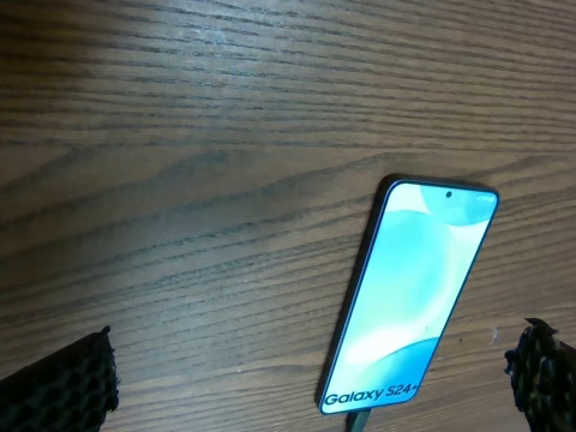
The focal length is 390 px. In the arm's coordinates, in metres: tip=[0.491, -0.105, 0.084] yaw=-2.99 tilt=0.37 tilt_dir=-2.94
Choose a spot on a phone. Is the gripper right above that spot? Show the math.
Phone: pixel (431, 216)
Going straight down, the gripper lands at: (228, 212)
Gap right in the image ≈ 0.103 m
Gap up in the image ≈ -0.015 m
Image right, in the arm's axes = (cos(yaw), sin(yaw)) = (cos(-2.99), sin(-2.99)) = (-0.989, -0.151)
Image up, in the arm's axes = (-sin(yaw), cos(yaw)) = (0.151, -0.989)
Move = gap right × image right + gap up × image up = 0.103 × (-0.989, -0.151) + (-0.015) × (0.151, -0.989) = (-0.104, -0.001) m
Goal = tip + move = (0.491, -0.105) + (-0.104, -0.001) = (0.387, -0.106) m
Length of the move = √((-0.104)² + (-0.001)²) = 0.104 m
Lined up (within 0.02 m)? 0.104 ≥ 0.02, so no
